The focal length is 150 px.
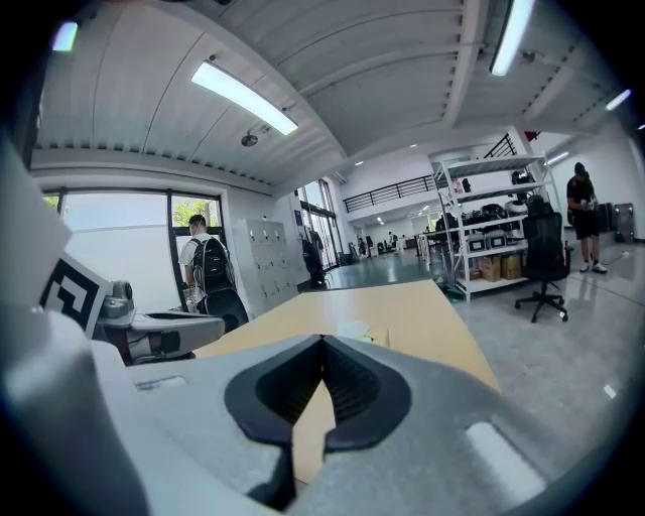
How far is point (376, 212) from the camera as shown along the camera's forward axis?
4.422 m

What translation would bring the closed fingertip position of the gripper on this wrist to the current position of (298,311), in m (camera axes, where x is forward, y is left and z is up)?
(0.718, 0.143, -0.245)

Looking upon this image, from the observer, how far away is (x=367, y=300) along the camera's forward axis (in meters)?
0.790

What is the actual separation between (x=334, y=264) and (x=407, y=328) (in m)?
4.460

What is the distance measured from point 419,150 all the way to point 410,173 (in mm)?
804

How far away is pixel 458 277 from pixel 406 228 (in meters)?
2.967

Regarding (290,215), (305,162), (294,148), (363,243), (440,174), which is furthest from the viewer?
(363,243)

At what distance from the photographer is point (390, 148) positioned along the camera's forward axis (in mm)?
2108

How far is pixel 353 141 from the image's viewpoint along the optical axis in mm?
2141

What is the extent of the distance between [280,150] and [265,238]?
1.414 m

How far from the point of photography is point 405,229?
4.554 metres

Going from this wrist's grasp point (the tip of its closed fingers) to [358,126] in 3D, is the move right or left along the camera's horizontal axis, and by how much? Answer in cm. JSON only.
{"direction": "right", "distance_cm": 48.7}

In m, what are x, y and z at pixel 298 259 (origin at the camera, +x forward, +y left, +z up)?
(3.699, 0.656, -0.016)

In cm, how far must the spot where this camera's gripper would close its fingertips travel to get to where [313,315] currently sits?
67.5

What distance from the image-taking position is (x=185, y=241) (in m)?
1.762

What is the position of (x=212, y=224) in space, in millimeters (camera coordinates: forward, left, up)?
(2187, 1904, 583)

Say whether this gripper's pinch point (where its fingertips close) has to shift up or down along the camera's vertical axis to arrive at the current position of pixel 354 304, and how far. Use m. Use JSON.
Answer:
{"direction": "down", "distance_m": 0.190}

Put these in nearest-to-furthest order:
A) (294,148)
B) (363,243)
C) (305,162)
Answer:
(294,148) → (305,162) → (363,243)

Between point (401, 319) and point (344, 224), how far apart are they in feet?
14.652

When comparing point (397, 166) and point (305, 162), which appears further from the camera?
point (397, 166)

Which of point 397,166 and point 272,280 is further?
point 397,166

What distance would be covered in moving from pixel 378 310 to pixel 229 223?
253.4 cm

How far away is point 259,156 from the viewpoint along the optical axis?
79.68 inches

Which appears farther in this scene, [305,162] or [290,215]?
[290,215]

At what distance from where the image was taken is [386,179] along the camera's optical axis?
407.5 centimetres

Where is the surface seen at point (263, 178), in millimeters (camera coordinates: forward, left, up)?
(2694, 1225, 1583)

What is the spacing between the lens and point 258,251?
7.082 feet
